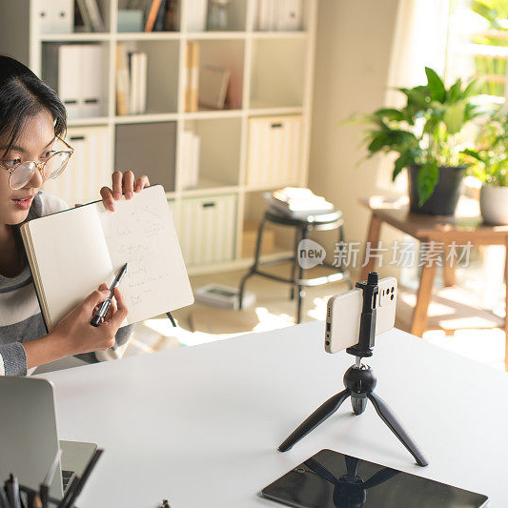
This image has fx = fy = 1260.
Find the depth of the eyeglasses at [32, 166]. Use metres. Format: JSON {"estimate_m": 1.70}
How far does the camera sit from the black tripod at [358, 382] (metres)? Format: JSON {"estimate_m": 1.58}
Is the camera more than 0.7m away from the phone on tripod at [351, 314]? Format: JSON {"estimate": true}
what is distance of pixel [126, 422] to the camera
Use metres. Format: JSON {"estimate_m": 1.59}
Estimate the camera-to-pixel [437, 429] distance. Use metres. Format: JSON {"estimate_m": 1.58}
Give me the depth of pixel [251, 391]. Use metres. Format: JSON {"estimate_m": 1.68}
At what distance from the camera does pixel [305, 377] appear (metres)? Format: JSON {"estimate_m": 1.73}
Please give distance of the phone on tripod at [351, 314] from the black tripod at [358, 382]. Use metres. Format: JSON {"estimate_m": 0.09}
